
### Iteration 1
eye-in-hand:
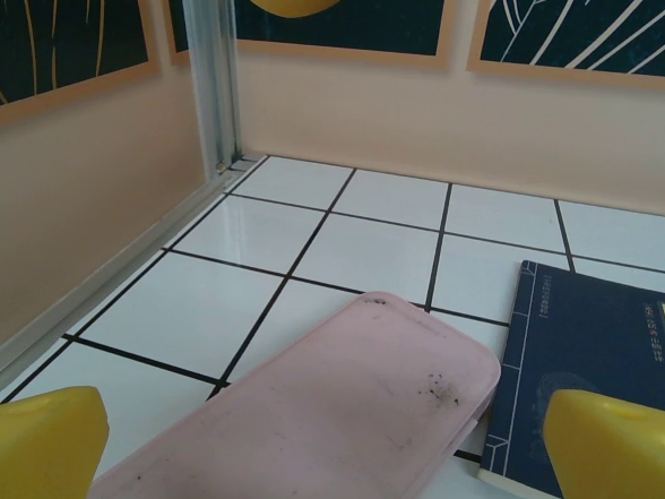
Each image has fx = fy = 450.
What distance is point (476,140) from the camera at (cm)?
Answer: Depth: 46.1 centimeters.
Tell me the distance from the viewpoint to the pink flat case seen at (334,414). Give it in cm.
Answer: The pink flat case seen at (334,414) sits about 19.3 centimeters away.
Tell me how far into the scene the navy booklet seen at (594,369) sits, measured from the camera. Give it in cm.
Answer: Roughly 24.3 centimeters.

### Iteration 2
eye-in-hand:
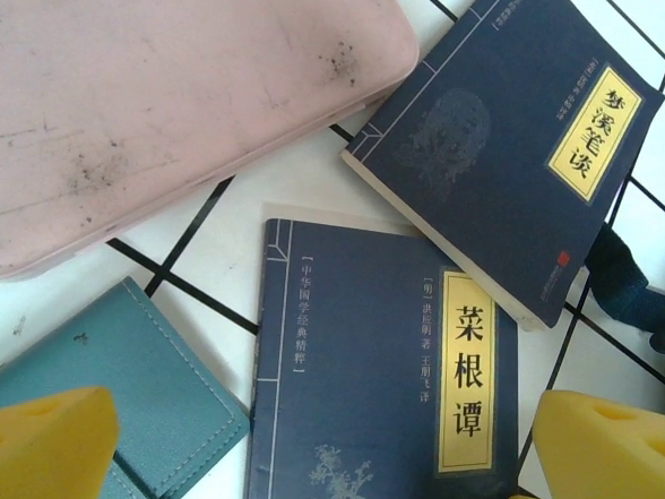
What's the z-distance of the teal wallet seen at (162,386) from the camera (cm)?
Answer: Roughly 15.6 centimeters.
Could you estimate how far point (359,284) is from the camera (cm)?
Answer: 19.9 centimeters.
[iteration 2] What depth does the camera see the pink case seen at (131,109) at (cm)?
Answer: That's 15.3 centimeters.

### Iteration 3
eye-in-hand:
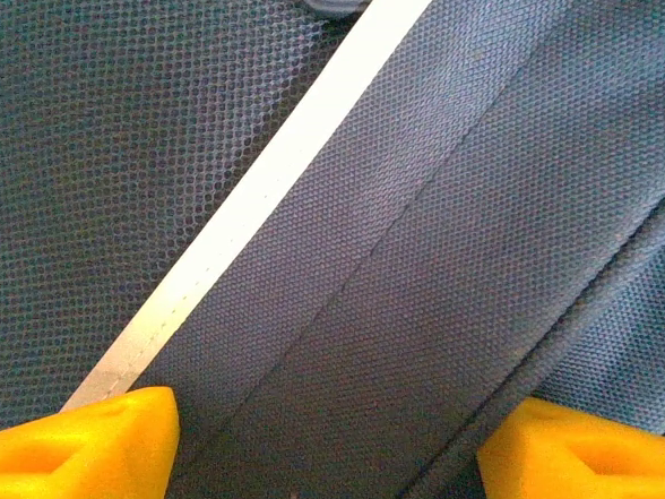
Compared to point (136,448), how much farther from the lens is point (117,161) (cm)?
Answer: Depth difference is 2.3 centimeters.
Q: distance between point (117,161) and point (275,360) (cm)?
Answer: The distance is about 5.7 centimeters.
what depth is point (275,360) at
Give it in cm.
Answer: Around 8.8 centimeters.
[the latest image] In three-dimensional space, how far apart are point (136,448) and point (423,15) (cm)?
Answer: About 9.2 centimeters.
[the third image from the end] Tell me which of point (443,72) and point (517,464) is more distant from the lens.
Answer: The more distant is point (443,72).

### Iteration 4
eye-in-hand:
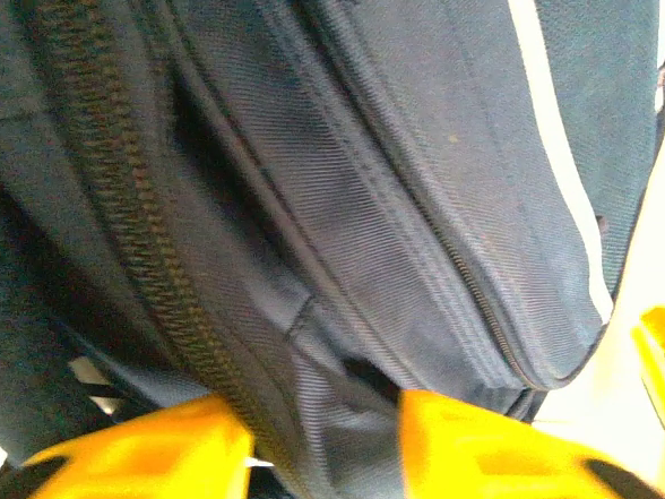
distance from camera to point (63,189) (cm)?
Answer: Roughly 6.9 centimeters from the viewpoint.

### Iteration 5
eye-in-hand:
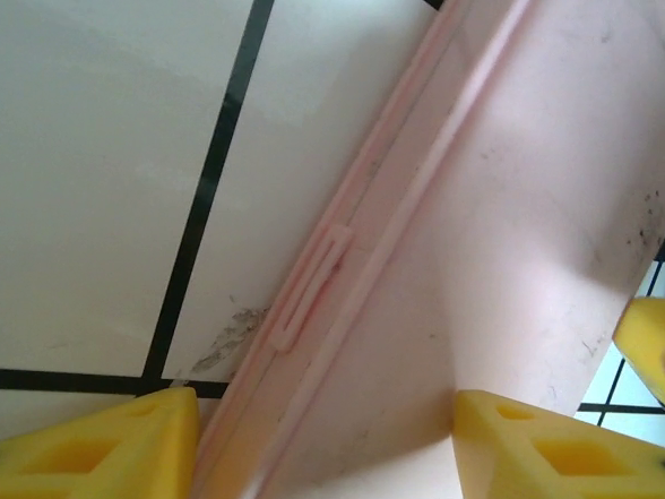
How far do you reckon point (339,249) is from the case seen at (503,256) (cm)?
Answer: The distance is about 3.5 centimeters.
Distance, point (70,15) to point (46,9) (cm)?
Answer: 0.3 centimeters or so.

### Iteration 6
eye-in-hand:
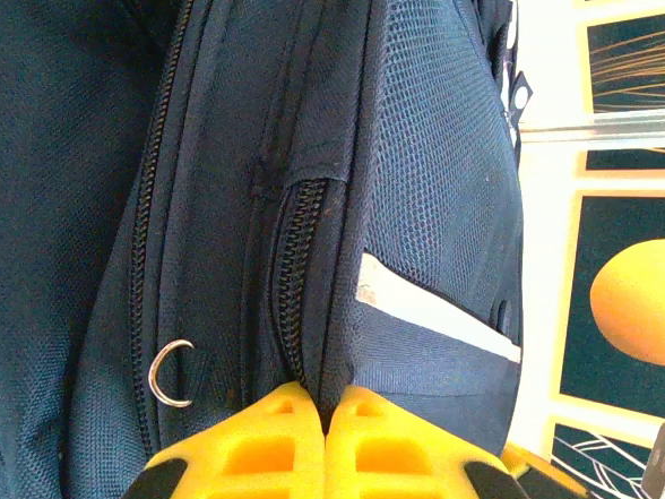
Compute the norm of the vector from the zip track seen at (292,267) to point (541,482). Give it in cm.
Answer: 22.4 centimeters or so.
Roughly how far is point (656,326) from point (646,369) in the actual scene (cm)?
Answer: Approximately 6.1 centimeters.
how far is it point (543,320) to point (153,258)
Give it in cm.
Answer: Looks like 70.7 centimeters.
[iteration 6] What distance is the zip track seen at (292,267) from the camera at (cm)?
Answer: 8.9 centimeters from the camera.
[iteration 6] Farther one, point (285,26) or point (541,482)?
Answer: My answer is point (541,482).
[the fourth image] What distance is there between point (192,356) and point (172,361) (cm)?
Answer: Close to 0.5 centimeters.
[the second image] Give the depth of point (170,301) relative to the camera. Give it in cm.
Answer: The camera is 17.7 centimeters from point (170,301).
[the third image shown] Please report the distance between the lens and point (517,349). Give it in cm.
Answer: The camera is 7.6 centimeters from point (517,349).
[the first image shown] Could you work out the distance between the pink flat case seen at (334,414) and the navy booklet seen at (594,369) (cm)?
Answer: approx 14.9 centimeters
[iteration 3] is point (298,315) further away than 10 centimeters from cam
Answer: No.
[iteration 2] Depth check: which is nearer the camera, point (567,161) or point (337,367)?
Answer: That would be point (337,367).
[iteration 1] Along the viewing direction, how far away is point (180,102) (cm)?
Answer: Point (180,102) sits about 44.6 centimeters away.
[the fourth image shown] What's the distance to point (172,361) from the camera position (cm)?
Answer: Its depth is about 8.1 centimeters.
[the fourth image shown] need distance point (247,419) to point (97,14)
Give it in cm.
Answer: Best guess: 7.2 centimeters.
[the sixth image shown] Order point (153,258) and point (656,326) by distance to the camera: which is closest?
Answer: Point (153,258) is nearer.
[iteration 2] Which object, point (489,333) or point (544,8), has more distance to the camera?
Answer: Point (544,8) is deeper.
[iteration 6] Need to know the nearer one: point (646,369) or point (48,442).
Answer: Point (48,442), I think.
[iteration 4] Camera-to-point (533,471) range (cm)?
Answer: That's 6.8 centimeters.
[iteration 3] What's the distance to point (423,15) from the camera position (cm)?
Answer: About 8.2 centimeters.
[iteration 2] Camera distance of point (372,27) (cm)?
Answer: Around 19.3 centimeters.
